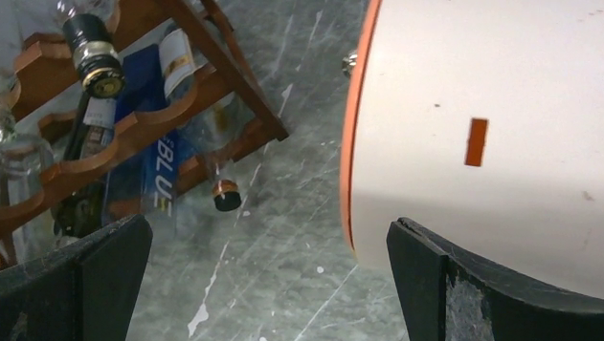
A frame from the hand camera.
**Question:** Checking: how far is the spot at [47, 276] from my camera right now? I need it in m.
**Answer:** 0.09 m

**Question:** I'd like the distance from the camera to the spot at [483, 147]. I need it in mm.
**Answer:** 192 mm

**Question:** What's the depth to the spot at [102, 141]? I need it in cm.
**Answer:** 51 cm

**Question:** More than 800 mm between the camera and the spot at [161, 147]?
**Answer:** Nope

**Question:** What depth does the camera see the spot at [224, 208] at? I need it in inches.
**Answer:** 18 in

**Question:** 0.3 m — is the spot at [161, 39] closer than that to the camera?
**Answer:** Nope

